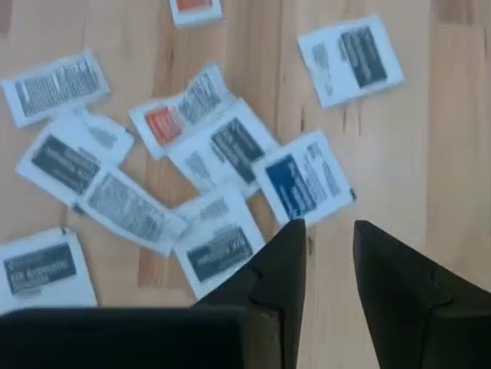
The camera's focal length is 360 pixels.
Q: Find the distance between the white printed packet at (353,66) and the camera. Use centimetres.
A: Approx. 22.8 centimetres
Q: Any idea how wide the white printed packet at (353,66) is, in centimetres?
A: Approx. 5.6 centimetres
